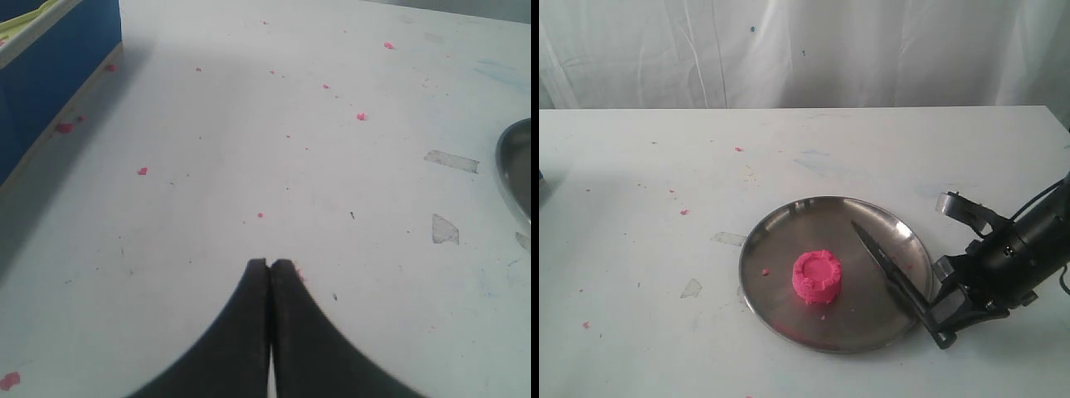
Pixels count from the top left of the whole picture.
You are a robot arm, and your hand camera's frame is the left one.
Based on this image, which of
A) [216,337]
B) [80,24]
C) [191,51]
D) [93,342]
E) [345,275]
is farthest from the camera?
[191,51]

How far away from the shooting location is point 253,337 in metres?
0.076

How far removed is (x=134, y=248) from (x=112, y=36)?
0.243 m

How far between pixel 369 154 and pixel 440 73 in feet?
0.698

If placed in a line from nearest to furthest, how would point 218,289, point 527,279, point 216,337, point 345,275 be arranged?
point 216,337 < point 218,289 < point 345,275 < point 527,279

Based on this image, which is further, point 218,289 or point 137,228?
point 137,228

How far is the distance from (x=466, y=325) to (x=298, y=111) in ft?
0.769

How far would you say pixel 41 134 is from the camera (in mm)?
318

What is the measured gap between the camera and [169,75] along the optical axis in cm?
41.7

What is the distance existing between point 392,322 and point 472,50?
1.514ft

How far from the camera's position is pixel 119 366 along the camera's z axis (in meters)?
0.216

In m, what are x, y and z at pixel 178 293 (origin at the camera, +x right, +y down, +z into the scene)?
(-0.052, 0.068, 0.249)

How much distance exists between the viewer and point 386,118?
418 mm

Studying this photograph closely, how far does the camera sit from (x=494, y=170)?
381 mm

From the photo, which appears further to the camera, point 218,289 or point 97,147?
point 97,147

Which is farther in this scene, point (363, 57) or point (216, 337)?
point (363, 57)

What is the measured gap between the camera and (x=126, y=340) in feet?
0.739

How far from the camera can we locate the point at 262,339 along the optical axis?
77mm

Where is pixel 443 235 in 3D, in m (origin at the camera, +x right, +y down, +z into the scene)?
(0.137, 0.042, 0.313)

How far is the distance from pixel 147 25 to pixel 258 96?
178 mm

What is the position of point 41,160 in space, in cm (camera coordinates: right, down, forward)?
(-16.8, -1.5, 31.0)

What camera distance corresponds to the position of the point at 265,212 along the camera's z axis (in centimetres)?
30.4

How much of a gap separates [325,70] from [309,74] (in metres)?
0.023
